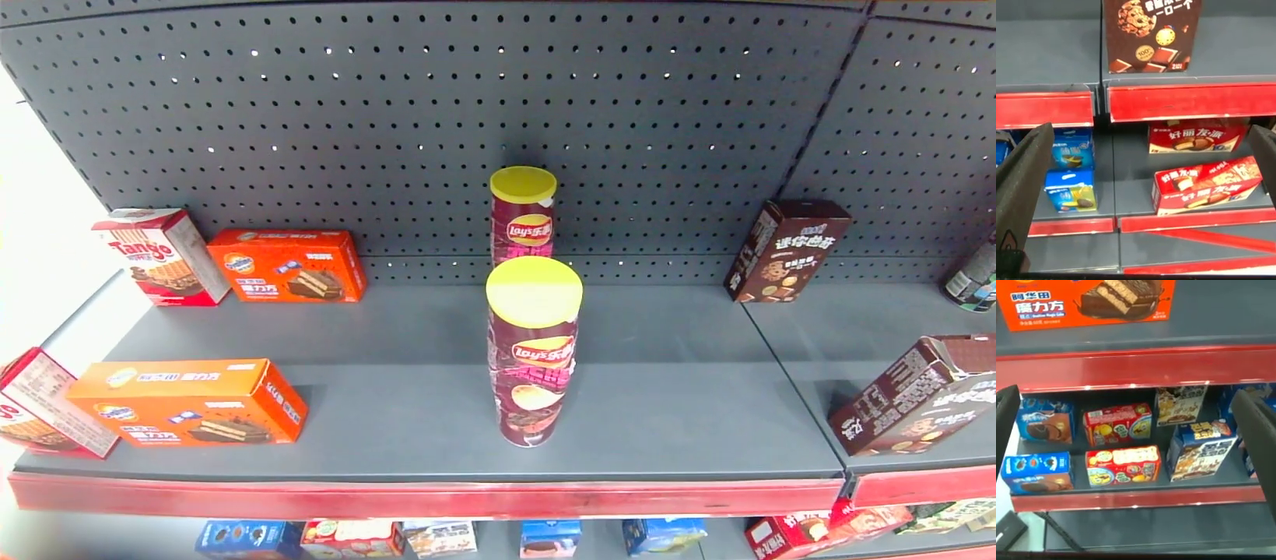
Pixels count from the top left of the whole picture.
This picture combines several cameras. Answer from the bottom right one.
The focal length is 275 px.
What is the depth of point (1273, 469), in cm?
9.8
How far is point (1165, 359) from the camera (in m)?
0.276
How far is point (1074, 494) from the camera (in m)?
0.583
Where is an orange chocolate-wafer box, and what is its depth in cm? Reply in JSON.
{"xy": [1080, 293], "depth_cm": 26.5}
